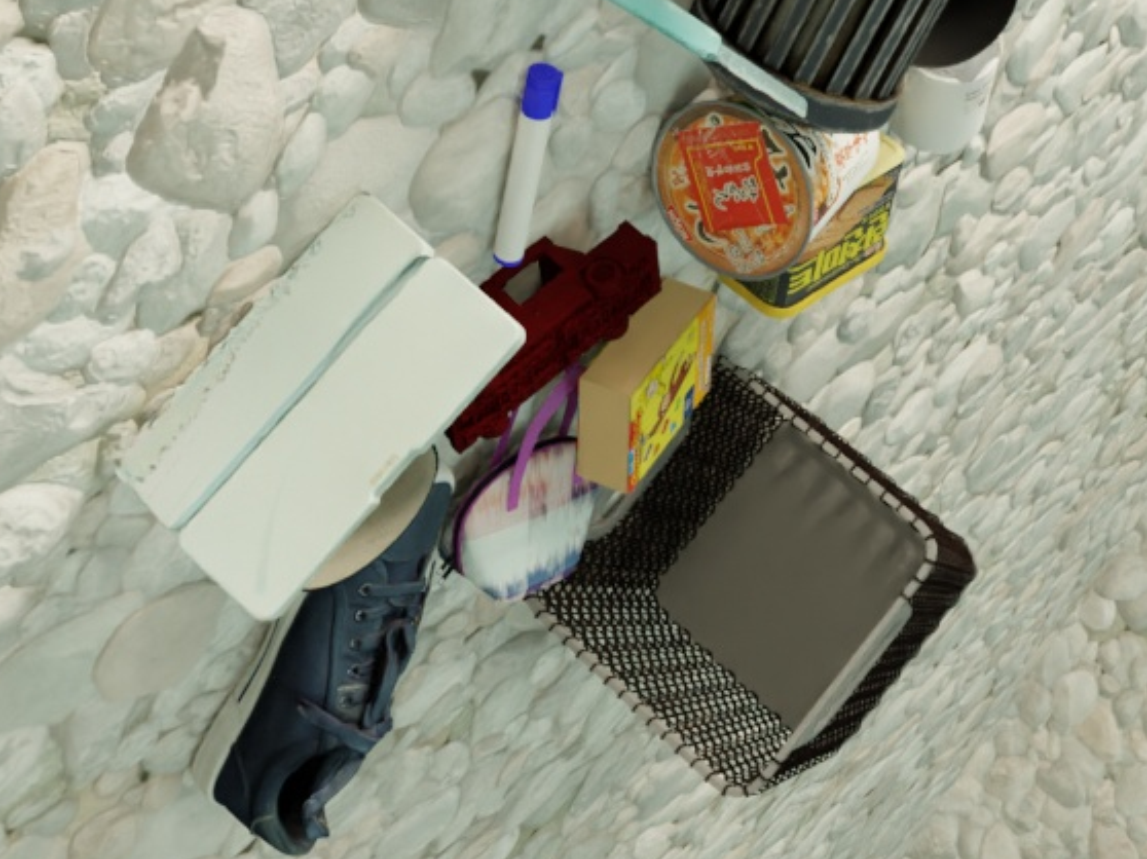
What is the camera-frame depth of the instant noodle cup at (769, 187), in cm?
125.2
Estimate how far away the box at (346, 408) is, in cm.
97.5
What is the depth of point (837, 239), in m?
1.34
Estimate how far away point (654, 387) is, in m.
1.29
